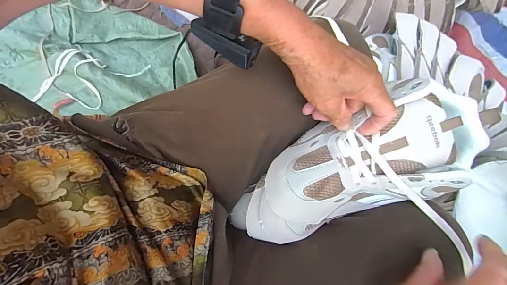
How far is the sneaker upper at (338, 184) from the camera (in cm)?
34.3
